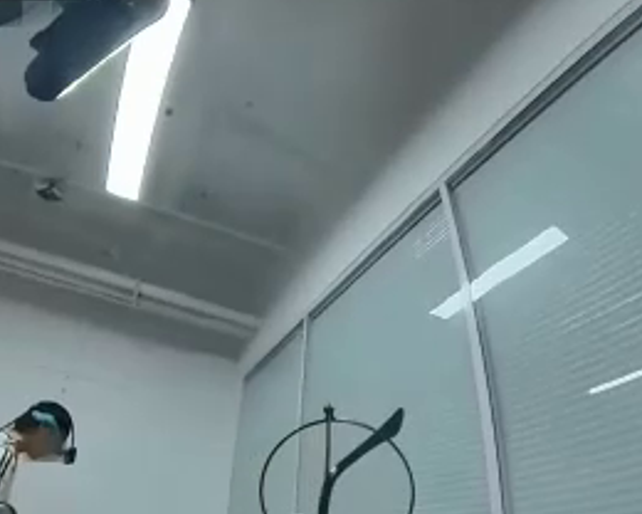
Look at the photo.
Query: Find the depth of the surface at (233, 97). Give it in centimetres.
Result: Somewhere near 253.7 centimetres.
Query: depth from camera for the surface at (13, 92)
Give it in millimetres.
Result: Its depth is about 2303 millimetres.
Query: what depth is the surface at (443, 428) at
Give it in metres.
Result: 0.946 metres or so.
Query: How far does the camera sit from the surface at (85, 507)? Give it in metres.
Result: Depth: 1.836 metres.
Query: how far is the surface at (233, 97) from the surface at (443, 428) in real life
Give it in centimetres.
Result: Straight line: 242.1 centimetres.
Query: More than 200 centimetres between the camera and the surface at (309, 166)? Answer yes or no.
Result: Yes
